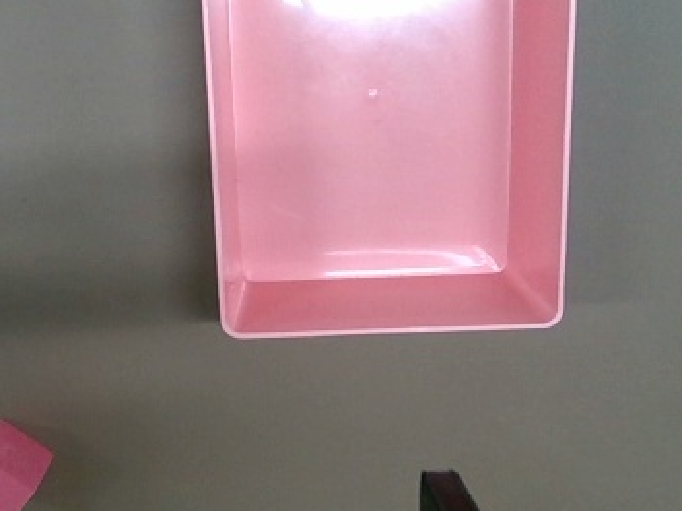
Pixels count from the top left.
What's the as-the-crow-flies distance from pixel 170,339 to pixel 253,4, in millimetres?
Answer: Best guess: 287 mm.
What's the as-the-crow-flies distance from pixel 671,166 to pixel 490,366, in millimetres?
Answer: Best guess: 218 mm.
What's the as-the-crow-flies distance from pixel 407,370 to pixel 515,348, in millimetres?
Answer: Best guess: 93 mm.
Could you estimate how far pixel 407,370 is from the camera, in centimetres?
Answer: That's 66.4 cm.
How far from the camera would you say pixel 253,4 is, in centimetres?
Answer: Close to 56.8 cm.
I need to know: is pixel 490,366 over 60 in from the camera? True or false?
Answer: false
